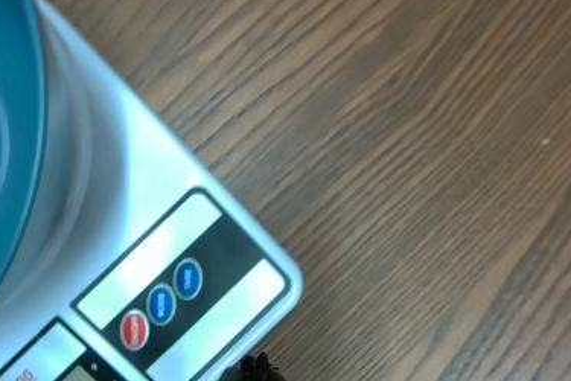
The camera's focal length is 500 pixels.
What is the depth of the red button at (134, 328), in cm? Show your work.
Real span: about 1.6 cm
Edge pixels: (134, 310), (134, 349)
Span in the image = 349 - 310 = 39 px
Distance from the camera = focal length * real span / span in the image = 500 * 1.6 / 39 = 20.5 cm
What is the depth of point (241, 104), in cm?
21.3
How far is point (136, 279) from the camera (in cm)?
19.0
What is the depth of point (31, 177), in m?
0.109
